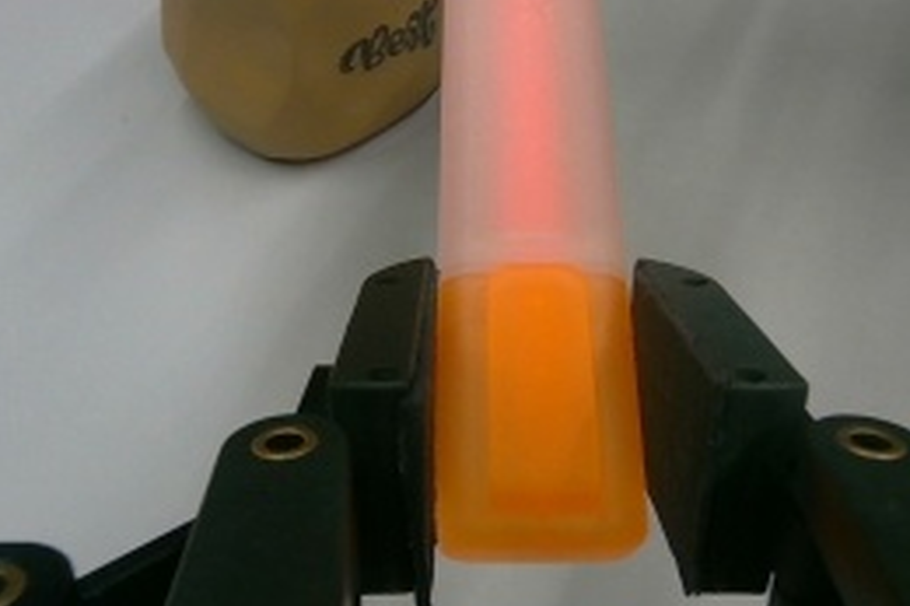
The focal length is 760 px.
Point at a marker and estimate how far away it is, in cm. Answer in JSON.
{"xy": [540, 502], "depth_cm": 8.1}
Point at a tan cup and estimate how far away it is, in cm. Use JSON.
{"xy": [299, 19], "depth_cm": 18.0}
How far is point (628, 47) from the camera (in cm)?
25.4
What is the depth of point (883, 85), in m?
0.25
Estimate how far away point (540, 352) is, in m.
0.09
